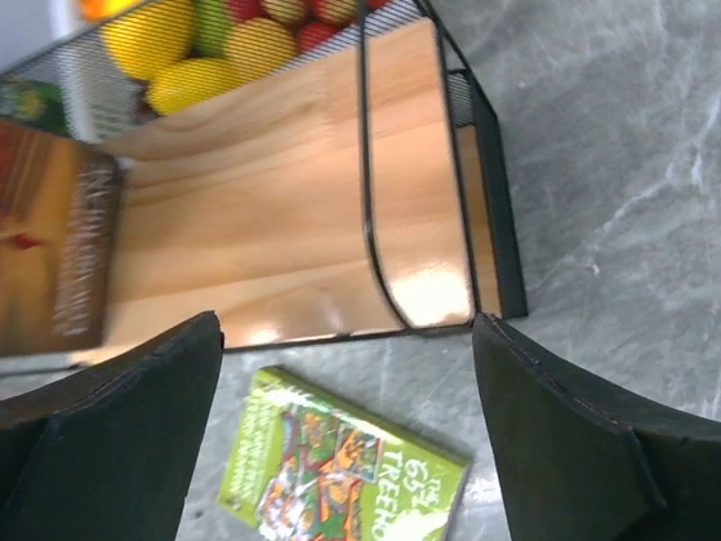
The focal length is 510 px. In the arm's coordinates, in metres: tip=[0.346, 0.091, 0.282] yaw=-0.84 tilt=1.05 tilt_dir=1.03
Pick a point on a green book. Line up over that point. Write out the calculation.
Green book: pixel (337, 486)
Where the gripper would land: (450, 323)
Offset right in the image ~ -0.143 m
Offset up in the image ~ -0.135 m
Image right, in the arm's axes = (cos(yaw), sin(yaw)) = (cos(-0.84), sin(-0.84)) = (0.667, -0.745)
Image up, in the arm's axes = (-sin(yaw), cos(yaw)) = (0.745, 0.667)
Move = offset right * image right + offset up * image up = -0.143 * (0.667, -0.745) + (-0.135) * (0.745, 0.667) = (-0.196, 0.016) m
New position = tip + move = (0.346, 0.091) + (-0.196, 0.016) = (0.150, 0.107) m
Length of the move = sqrt((-0.196)**2 + 0.016**2) = 0.197 m
Lined up before the move (within 0.02 m)? 0.197 >= 0.02, so no
